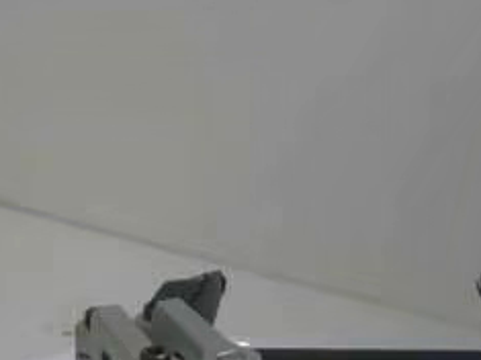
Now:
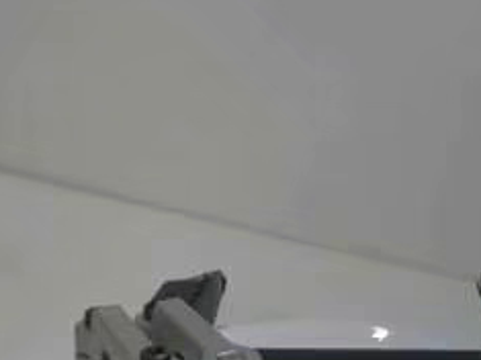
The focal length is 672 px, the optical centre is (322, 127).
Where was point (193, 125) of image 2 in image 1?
[101, 137]
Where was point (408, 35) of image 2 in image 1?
[311, 57]
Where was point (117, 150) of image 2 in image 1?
[24, 159]
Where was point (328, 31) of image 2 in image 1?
[235, 50]
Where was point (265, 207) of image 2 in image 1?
[170, 219]
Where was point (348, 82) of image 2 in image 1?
[254, 100]
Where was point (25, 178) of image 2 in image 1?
out of view
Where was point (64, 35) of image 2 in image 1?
out of view
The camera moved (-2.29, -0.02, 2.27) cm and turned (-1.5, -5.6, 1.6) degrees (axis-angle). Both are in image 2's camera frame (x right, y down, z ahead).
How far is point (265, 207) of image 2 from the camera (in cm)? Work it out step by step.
Same point in image 1: (170, 219)
Lens distortion: small
Without the rotation = (170, 219) rotated by (1.5, 5.6, -1.6) degrees = (240, 203)
Parallax in x = 240 - 265 = -25 px
Pixels from centre = 240 - 322 = -82 px
Depth = (focal length * move right - pixels from centre * move ahead) / parallax = (672 * (-2.29) - (-82) * 2.27) / (-25) = (-1538.88 - (-186.14)) / (-25) = -1352.74 / (-25) = 54.1 cm
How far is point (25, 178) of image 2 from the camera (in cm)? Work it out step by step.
Same point in image 1: out of view, so can't triangulate
Depth by eye ≈ 57.7 cm
